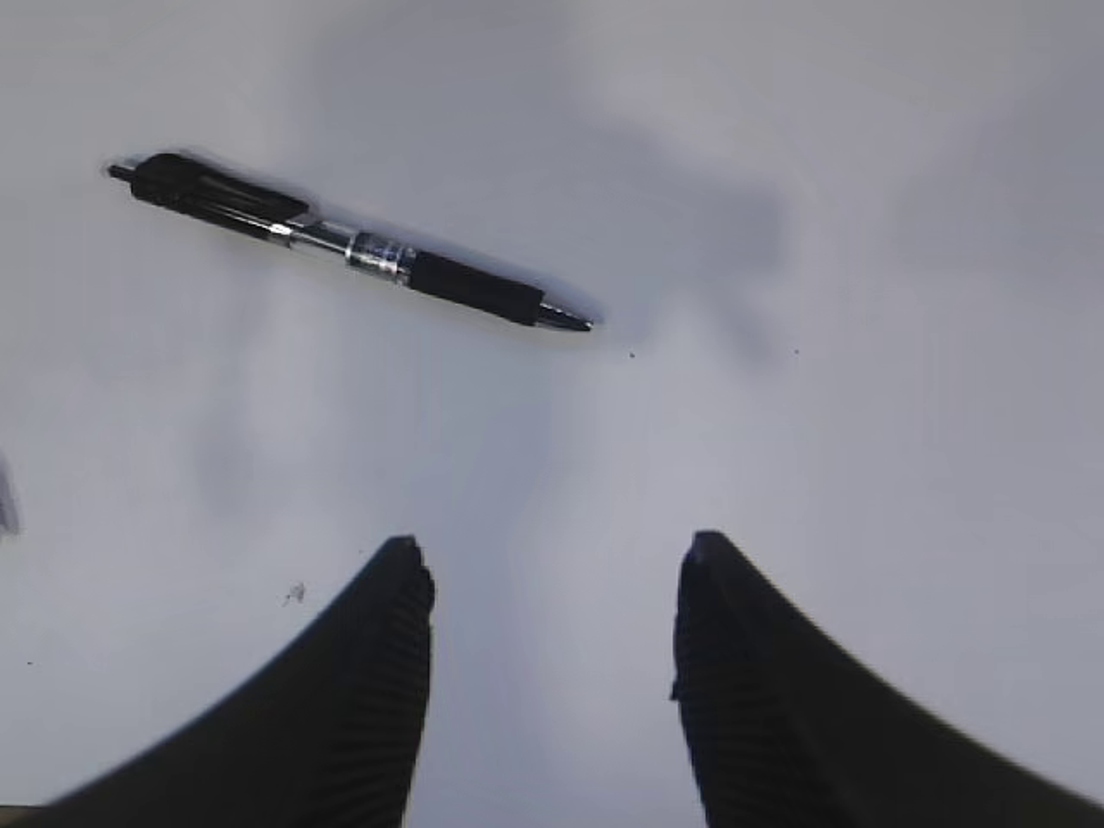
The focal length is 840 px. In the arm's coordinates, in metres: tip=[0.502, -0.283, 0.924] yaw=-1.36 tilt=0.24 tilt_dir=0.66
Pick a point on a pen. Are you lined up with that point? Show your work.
Pen: pixel (185, 185)
Going straight down, the gripper lands at: (586, 374)
Error right in the picture: about -0.116 m
Error up in the picture: about 0.055 m
Picture right, in the arm's axes = (cos(yaw), sin(yaw)) = (cos(-1.36), sin(-1.36)) = (0.209, -0.978)
Picture up, in the arm's axes = (-sin(yaw), cos(yaw)) = (0.978, 0.209)
Move = error right * picture right + error up * picture up = -0.116 * (0.209, -0.978) + 0.055 * (0.978, 0.209) = (0.030, 0.125) m
Goal = tip + move = (0.502, -0.283) + (0.030, 0.125) = (0.532, -0.158) m
Distance to move = sqrt(0.030^2 + 0.125^2) = 0.129 m
Lined up (within 0.02 m)? 0.129 >= 0.02, so no
